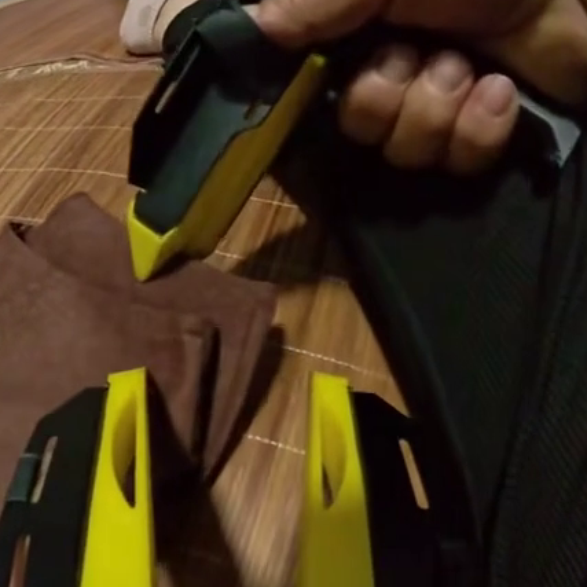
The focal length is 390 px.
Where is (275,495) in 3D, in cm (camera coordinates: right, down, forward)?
(-0.7, 10.5, 18.6)

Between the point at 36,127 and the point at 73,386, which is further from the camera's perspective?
the point at 36,127

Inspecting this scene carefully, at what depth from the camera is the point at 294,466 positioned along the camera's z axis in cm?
19.7

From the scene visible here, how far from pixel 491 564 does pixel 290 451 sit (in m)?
0.127

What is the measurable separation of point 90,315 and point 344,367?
160mm

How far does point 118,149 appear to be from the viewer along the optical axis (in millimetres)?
353

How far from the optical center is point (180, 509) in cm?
17.4

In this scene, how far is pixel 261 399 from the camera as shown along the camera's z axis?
0.218m

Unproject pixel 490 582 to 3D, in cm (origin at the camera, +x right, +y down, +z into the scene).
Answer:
(11.3, 14.2, 15.6)

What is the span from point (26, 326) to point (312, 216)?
0.224m

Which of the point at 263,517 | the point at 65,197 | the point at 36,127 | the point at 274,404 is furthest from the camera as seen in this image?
the point at 36,127

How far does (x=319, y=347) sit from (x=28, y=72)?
0.641m

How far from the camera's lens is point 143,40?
491 millimetres

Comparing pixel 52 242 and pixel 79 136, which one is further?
pixel 79 136

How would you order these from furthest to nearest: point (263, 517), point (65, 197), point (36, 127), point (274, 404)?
point (36, 127) → point (65, 197) → point (274, 404) → point (263, 517)

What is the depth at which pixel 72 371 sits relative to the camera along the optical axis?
19.6cm

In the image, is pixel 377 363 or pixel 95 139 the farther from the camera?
pixel 95 139

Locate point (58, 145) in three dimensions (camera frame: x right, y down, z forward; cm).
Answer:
(-24.0, -17.2, 35.9)

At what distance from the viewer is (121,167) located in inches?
13.23

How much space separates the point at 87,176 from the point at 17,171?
94 millimetres

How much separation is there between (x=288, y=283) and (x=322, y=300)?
0.026 meters

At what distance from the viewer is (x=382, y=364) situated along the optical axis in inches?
9.55

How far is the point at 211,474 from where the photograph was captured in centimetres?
18.7
